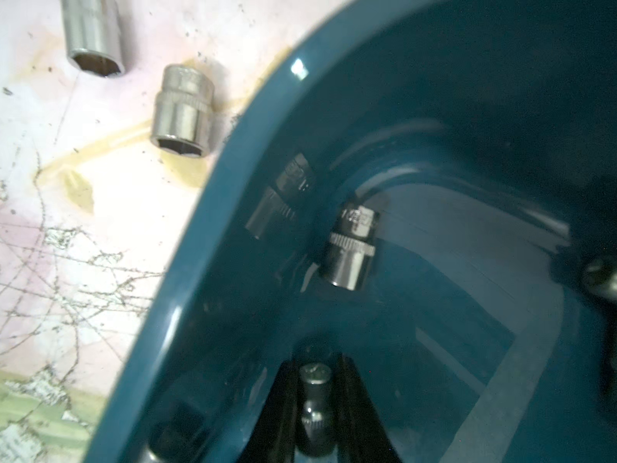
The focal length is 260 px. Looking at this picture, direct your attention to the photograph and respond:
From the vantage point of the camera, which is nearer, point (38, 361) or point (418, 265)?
point (418, 265)

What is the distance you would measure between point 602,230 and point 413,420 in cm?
8.8

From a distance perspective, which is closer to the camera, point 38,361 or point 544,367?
point 544,367

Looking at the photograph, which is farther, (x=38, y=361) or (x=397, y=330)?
(x=38, y=361)

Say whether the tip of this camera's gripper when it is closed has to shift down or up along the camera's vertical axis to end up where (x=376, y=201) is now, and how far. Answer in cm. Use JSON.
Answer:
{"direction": "up", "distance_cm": 5.9}

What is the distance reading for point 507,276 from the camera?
93mm

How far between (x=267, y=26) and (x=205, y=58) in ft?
0.093

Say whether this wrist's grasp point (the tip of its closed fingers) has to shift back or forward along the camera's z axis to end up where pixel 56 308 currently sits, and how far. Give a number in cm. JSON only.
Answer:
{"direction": "forward", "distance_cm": 2.1}

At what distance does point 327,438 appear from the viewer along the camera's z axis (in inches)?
3.10

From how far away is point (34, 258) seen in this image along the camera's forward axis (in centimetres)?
11.8

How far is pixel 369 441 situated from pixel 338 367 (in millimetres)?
30

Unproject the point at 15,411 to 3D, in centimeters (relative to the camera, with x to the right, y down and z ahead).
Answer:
(-13.2, 7.6, 12.1)

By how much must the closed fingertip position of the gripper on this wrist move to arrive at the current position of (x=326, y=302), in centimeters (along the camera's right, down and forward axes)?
(0.5, -2.4, 0.4)

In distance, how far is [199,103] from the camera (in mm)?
93

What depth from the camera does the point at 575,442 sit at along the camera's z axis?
0.091 m

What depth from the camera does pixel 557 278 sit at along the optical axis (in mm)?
90

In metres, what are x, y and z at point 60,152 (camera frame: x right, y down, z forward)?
(-0.110, -0.032, 0.116)

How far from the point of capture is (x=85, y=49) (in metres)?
0.096

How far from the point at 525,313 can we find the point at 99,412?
177 mm

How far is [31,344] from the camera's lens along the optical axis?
11.9 centimetres

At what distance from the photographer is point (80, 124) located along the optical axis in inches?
4.50

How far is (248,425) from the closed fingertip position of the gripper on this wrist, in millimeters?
36

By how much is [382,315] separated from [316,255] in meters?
0.033

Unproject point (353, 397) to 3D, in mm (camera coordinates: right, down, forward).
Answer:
(13, 43, 73)

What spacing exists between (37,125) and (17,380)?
0.107 m
